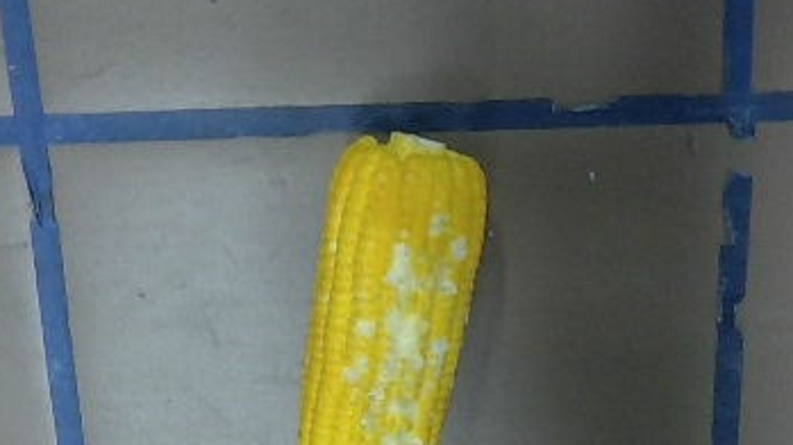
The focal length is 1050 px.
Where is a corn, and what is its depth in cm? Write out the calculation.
Pixel: (407, 198)
Edge pixels: (304, 380), (446, 403)
Size in the image = sqrt((446 - 304)^2 + (403 - 380)^2) = 144 px
Actual size ≈ 4.5 cm
Distance = focal length * actual size / size in the image = 1050 * 4.5 / 144 = 32.8 cm
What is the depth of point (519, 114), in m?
0.335
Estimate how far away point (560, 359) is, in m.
0.360
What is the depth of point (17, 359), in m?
0.358
